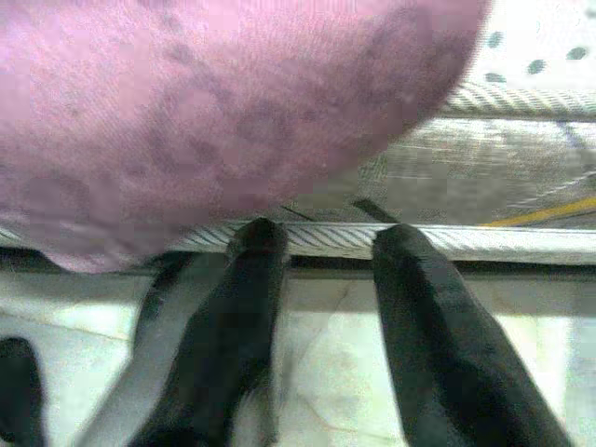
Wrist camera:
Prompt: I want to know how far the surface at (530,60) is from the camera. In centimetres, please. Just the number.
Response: 13.8

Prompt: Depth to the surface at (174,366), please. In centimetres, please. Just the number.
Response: 6.1

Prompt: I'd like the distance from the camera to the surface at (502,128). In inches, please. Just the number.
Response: 5.3

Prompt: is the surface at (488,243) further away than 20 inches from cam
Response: No

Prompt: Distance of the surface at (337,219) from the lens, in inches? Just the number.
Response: 7.2

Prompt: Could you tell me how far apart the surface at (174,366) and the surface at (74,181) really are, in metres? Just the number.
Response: 0.051

